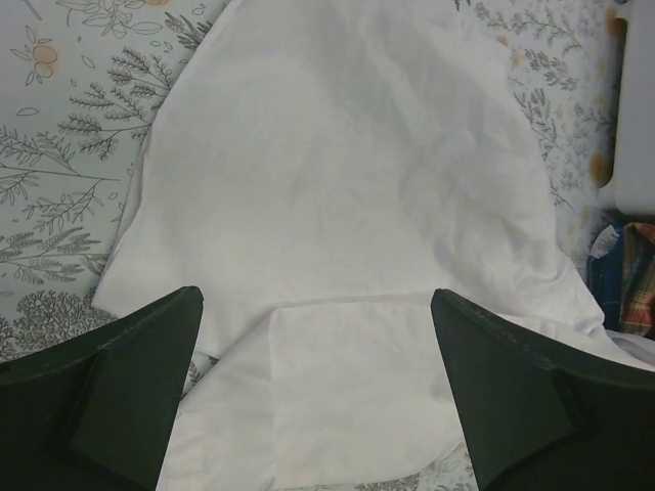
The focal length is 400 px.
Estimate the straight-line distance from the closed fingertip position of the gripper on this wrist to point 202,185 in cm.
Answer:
19.0

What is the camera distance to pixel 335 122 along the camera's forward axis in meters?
0.354

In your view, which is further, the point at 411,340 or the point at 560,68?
the point at 560,68

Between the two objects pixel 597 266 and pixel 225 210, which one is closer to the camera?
pixel 225 210

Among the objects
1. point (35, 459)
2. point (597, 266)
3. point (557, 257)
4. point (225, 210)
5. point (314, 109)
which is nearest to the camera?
point (35, 459)

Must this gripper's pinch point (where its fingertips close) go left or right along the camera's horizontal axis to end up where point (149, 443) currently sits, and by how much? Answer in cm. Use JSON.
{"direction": "left", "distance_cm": 4.4}

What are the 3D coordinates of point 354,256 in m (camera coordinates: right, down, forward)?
(0.032, 0.006, 0.369)

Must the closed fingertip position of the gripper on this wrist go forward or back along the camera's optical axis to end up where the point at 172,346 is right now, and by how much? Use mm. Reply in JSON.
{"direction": "back", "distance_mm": 27}

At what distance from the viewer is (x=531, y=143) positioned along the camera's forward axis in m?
0.346

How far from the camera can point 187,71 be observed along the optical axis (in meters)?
0.295

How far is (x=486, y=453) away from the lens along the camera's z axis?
0.102 metres

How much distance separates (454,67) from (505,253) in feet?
0.596

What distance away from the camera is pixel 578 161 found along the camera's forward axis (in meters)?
0.523

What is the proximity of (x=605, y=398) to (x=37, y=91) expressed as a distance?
12.65 inches

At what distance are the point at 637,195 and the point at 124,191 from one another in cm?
58.0

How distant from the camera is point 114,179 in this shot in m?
0.276

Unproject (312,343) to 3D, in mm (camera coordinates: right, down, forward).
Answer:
(-6, 82, 352)

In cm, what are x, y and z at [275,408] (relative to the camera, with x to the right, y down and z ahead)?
(-3.7, 13.5, 33.9)

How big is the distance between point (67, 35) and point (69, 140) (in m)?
0.068

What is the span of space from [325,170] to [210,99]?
0.110m

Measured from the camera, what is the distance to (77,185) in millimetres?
267

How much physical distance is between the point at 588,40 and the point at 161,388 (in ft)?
2.142

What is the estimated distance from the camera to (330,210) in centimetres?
35.5

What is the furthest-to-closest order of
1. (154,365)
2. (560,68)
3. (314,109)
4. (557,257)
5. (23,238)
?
(560,68) → (557,257) → (314,109) → (23,238) → (154,365)

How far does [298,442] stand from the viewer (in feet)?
1.150

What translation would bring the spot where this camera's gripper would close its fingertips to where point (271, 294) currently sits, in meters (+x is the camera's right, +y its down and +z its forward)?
(-0.038, 0.019, 0.185)
